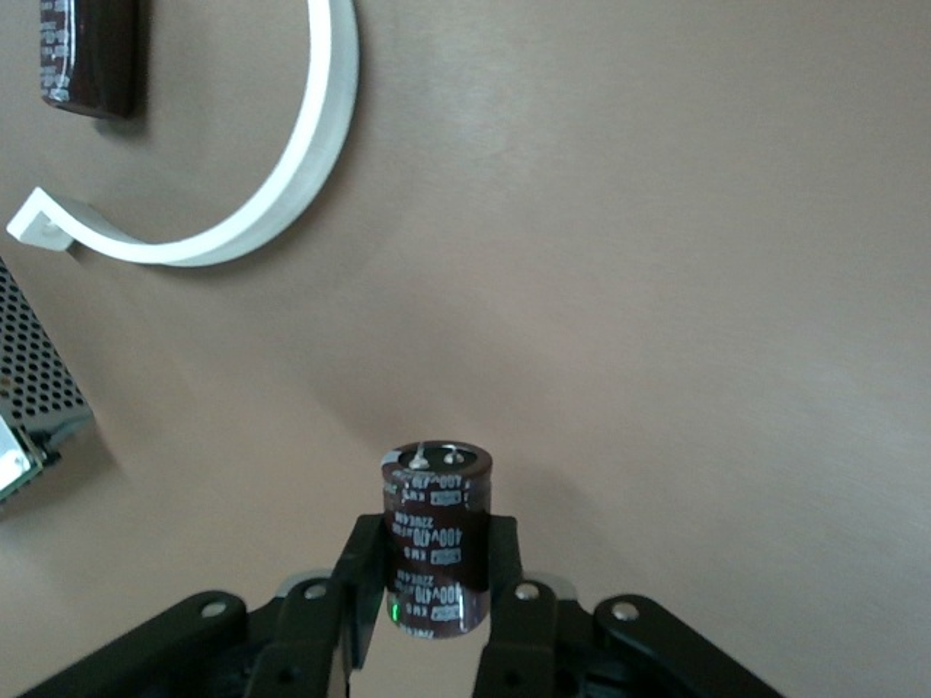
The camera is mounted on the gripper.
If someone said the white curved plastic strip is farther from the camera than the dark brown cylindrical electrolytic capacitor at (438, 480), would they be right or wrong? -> right
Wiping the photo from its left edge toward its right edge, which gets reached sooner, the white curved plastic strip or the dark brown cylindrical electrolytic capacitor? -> the white curved plastic strip
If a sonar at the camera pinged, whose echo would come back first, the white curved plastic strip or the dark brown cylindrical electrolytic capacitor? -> the dark brown cylindrical electrolytic capacitor
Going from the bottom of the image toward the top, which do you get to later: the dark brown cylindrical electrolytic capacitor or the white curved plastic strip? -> the white curved plastic strip
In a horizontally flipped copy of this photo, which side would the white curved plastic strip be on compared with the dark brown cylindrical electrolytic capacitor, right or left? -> right
